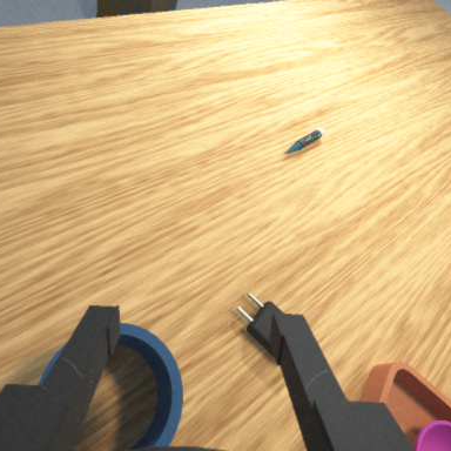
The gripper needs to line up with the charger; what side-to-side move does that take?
right: 58 millimeters
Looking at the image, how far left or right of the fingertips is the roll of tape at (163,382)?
left: 23 millimeters
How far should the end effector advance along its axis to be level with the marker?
approx. 312 millimeters
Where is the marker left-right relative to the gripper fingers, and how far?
right: 143 millimeters
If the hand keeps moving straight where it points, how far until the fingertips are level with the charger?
approx. 109 millimeters
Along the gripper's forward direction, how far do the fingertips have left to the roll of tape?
approx. 43 millimeters
